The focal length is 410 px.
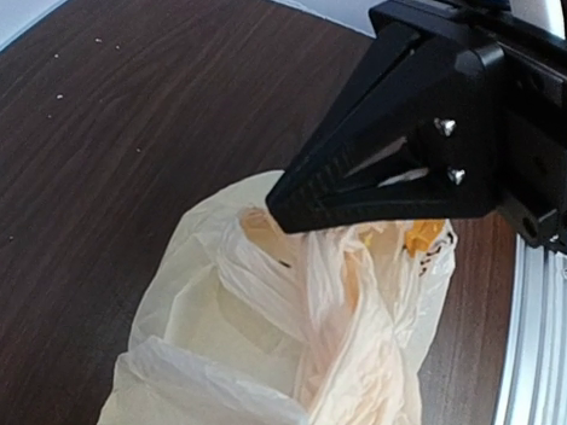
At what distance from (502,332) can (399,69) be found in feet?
1.066

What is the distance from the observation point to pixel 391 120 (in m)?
0.114

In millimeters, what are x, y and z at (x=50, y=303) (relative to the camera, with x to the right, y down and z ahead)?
(-191, 71, 289)

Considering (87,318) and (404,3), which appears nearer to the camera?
(404,3)

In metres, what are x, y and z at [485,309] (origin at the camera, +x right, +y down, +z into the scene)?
(0.194, 0.092, 0.351)

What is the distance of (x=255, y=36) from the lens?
0.514 metres

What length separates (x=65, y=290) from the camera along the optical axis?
0.298 metres

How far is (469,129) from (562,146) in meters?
0.030

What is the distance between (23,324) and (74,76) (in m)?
0.297

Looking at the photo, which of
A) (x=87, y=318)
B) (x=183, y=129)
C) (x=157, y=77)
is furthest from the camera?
(x=157, y=77)

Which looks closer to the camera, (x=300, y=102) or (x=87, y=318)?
(x=87, y=318)

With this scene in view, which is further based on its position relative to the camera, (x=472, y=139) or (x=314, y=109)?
(x=314, y=109)

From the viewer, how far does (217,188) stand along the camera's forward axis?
1.225 feet

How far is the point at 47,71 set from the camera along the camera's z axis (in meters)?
0.428

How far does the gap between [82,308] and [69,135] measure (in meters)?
0.190

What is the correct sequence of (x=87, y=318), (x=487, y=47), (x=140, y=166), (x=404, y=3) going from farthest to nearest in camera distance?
(x=140, y=166), (x=87, y=318), (x=404, y=3), (x=487, y=47)

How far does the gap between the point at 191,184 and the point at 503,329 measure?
329mm

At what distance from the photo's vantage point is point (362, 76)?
0.128 m

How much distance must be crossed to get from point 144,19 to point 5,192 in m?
0.310

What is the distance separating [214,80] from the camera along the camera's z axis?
45.3cm

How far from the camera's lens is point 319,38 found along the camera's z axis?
53.7cm

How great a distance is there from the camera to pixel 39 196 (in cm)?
33.9

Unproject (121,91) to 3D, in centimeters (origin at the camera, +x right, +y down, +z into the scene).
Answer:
(-18.3, -13.9, 42.4)
